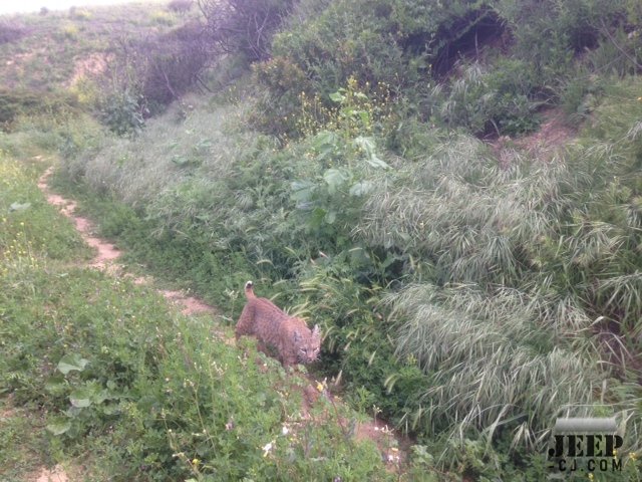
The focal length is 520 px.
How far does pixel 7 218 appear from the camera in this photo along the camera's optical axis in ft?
23.6

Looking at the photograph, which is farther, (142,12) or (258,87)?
(142,12)

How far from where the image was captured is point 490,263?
190 inches

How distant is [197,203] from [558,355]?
5411mm

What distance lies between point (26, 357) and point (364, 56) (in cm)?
750

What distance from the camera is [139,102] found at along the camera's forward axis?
16.9 m

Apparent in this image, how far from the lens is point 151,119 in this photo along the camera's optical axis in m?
15.3

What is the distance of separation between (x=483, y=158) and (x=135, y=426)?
16.5 feet

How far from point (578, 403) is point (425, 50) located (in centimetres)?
752

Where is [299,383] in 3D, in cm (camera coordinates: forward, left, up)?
(369, 15, -100)

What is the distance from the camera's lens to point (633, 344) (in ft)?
13.0

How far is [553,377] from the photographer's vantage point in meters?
3.68

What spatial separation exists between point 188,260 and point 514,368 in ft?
14.7

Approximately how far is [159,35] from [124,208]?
17.7 meters

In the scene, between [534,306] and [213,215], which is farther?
[213,215]

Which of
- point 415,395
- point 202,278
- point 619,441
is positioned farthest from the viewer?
point 202,278

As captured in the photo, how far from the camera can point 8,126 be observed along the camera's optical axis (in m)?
18.2

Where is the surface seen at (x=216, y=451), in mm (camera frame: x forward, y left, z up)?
(3037, 610, -1223)

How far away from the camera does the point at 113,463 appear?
127 inches

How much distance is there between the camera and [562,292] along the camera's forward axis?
4402 millimetres

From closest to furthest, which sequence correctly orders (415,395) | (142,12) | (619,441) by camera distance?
(619,441)
(415,395)
(142,12)

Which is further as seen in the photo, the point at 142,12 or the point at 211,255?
the point at 142,12

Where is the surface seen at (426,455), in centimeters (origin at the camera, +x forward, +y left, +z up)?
(342, -69, -140)
